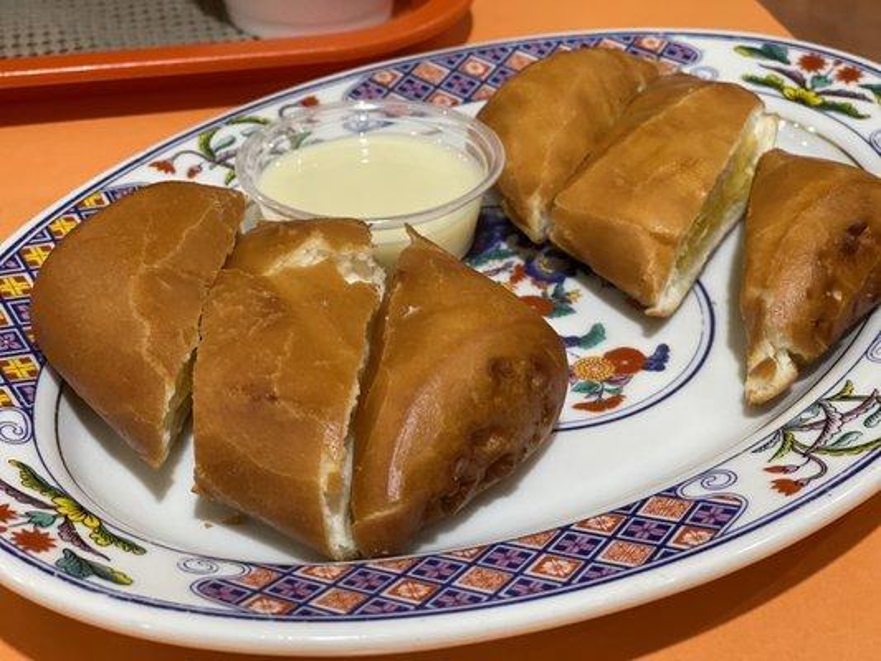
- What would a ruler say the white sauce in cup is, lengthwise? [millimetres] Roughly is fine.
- Approx. 59 mm
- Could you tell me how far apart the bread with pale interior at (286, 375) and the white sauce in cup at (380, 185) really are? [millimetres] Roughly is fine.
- Approx. 113 mm
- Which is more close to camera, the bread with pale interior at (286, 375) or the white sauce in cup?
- The bread with pale interior
